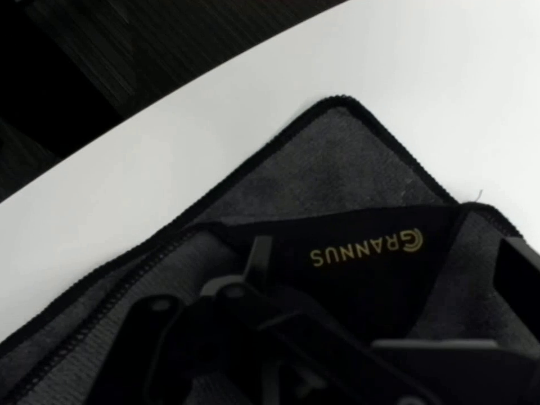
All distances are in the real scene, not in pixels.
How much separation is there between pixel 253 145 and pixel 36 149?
3.227ft

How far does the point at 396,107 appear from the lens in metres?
0.210

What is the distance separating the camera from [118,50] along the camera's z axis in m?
1.092

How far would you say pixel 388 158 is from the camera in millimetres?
195

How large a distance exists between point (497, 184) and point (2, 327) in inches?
9.35

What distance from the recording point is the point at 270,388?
0.098 m

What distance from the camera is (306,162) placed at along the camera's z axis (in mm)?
198

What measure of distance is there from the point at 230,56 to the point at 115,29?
0.309m

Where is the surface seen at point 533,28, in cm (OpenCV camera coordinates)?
(14.7, -9.7, 21.9)

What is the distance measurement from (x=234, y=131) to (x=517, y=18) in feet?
0.558

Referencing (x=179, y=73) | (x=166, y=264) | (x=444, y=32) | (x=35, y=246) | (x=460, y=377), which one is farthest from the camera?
(x=179, y=73)

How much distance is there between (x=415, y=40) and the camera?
219 mm

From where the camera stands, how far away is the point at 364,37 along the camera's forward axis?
220 mm

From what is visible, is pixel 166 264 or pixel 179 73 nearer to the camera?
pixel 166 264

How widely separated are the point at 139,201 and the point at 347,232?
0.326 feet

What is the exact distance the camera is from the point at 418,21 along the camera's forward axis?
22.2 cm

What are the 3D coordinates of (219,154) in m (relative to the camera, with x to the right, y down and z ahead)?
(-0.024, -0.023, 0.206)

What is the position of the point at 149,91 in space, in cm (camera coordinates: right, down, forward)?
(-29.7, -27.5, 105.6)

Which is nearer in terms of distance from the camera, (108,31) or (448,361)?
(448,361)

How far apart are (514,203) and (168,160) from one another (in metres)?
0.172

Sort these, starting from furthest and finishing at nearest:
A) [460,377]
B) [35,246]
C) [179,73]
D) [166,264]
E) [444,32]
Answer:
[179,73] → [444,32] → [35,246] → [166,264] → [460,377]

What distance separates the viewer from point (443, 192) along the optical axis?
0.190 meters

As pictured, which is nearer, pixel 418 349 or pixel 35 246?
pixel 418 349
